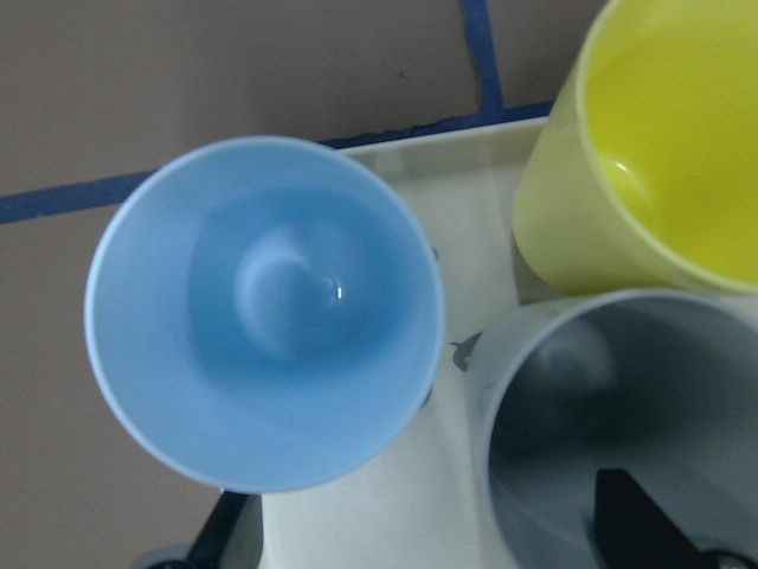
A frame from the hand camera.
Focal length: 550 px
Does the blue cup @ column 264, row 307 stretch wider than 5 centimetres? yes
